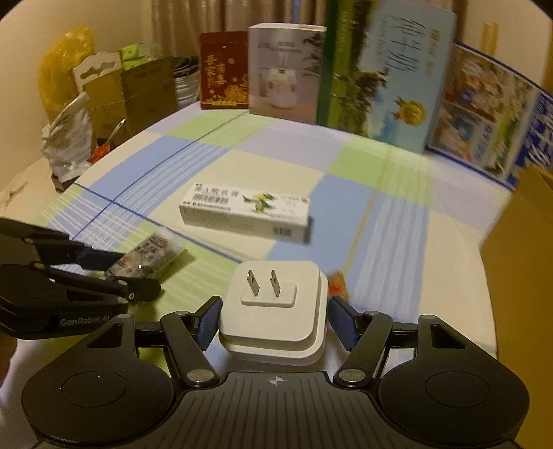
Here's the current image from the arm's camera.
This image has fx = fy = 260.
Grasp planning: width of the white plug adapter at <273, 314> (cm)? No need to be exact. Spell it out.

five centimetres

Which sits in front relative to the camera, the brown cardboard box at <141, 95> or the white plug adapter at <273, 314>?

the white plug adapter

